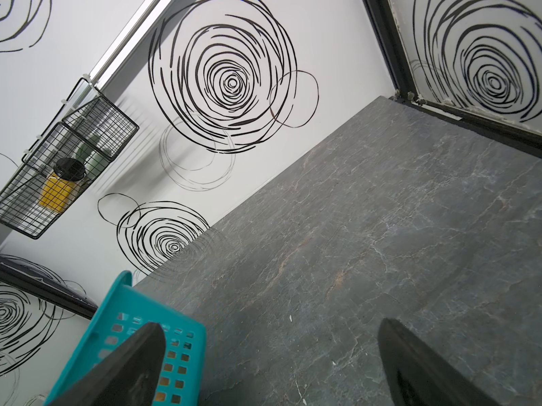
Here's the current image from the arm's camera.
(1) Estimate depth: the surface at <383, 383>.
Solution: That's 21.5 centimetres.
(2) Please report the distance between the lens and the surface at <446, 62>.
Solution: Estimated at 38.9 centimetres.
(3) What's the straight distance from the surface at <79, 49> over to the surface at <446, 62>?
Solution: Roughly 69.6 centimetres in a straight line.
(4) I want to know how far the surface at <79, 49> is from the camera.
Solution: The camera is 45.8 centimetres from the surface at <79, 49>.
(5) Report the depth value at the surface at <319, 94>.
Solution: Estimated at 53.7 centimetres.
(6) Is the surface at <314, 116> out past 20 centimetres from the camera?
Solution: yes
